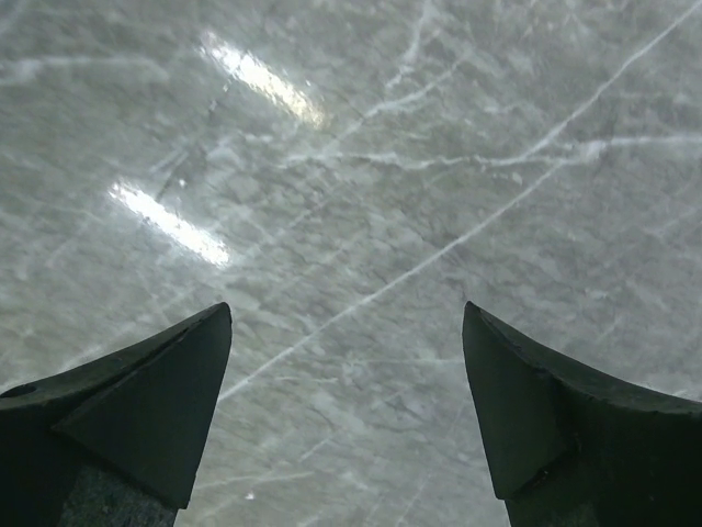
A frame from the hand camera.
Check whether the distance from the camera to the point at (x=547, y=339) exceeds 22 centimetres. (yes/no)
yes

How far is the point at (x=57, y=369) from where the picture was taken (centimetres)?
31.7 centimetres

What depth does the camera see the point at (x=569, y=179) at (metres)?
0.298 metres

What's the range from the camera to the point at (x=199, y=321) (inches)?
4.9 inches

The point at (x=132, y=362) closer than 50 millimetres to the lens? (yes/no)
no

